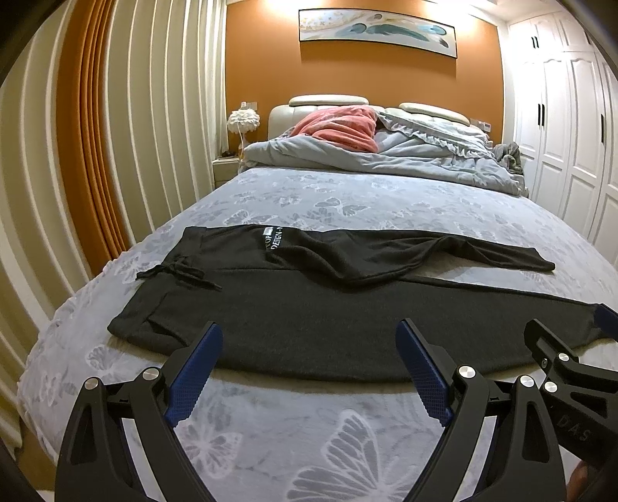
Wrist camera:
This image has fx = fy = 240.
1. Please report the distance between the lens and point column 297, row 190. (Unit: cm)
78cm
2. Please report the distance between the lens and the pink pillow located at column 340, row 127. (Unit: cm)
115cm
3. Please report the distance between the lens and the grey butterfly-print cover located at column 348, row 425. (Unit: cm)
18cm
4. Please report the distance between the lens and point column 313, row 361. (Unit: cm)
23cm
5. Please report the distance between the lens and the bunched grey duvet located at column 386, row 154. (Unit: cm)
119cm
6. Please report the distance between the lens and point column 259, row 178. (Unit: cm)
96cm
